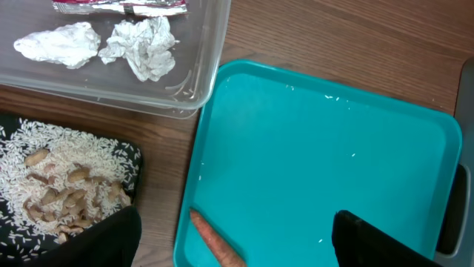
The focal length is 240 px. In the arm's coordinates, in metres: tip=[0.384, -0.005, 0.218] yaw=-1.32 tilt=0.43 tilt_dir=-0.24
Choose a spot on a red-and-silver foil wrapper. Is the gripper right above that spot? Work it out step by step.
Red-and-silver foil wrapper: pixel (161, 10)
Where the gripper would land: (201, 147)
Gap right in the picture ≈ -0.044 m
Gap up in the picture ≈ 0.151 m
Picture right, in the arm's axes = (cos(yaw), sin(yaw)) = (cos(-1.32), sin(-1.32)) = (0.248, -0.969)
Picture up, in the arm's axes = (-sin(yaw), cos(yaw)) = (0.969, 0.248)
Move = gap right × picture right + gap up × picture up = -0.044 × (0.248, -0.969) + 0.151 × (0.969, 0.248) = (0.135, 0.080) m
Target = tip + move = (0.384, -0.005) + (0.135, 0.080) = (0.519, 0.075) m
Distance to move = √(0.135² + 0.080²) = 0.157 m
Lined up (within 0.02 m)? 0.157 ≥ 0.02, so no
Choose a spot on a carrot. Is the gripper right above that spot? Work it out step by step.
Carrot: pixel (223, 254)
Where the gripper would land: (201, 147)
Gap right in the picture ≈ 0.026 m
Gap up in the picture ≈ -0.137 m
Picture right, in the arm's axes = (cos(yaw), sin(yaw)) = (cos(-1.32), sin(-1.32)) = (0.248, -0.969)
Picture up, in the arm's axes = (-sin(yaw), cos(yaw)) = (0.969, 0.248)
Move = gap right × picture right + gap up × picture up = 0.026 × (0.248, -0.969) + (-0.137) × (0.969, 0.248) = (-0.126, -0.059) m
Target = tip + move = (0.384, -0.005) + (-0.126, -0.059) = (0.258, -0.064) m
Distance to move = √((-0.126)² + (-0.059)²) = 0.139 m
Lined up (within 0.02 m)? 0.139 ≥ 0.02, so no
